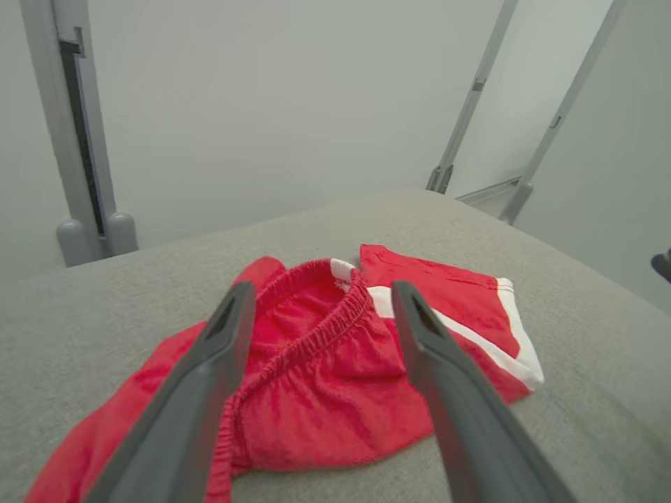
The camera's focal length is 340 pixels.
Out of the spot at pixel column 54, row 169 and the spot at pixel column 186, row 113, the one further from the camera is the spot at pixel column 186, row 113.
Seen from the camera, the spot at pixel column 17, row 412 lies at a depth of 16.2 cm.
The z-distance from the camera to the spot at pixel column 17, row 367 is 18.3 cm.
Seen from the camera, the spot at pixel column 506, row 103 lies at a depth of 117.3 cm.
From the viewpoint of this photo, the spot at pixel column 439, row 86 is 94.7 cm away.
